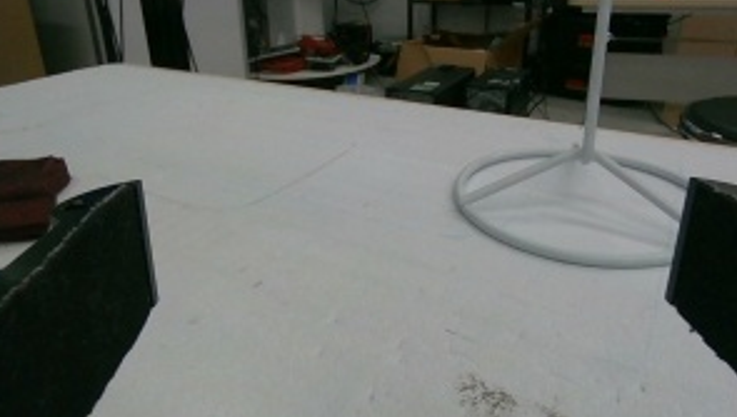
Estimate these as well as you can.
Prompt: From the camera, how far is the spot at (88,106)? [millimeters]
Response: 513 mm

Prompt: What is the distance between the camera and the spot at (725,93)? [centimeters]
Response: 166.1 cm

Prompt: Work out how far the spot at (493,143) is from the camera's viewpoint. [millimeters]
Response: 387 mm

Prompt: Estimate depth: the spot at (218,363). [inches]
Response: 7.7 in

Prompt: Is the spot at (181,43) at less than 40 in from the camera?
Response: no

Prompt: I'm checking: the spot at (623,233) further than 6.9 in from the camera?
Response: yes

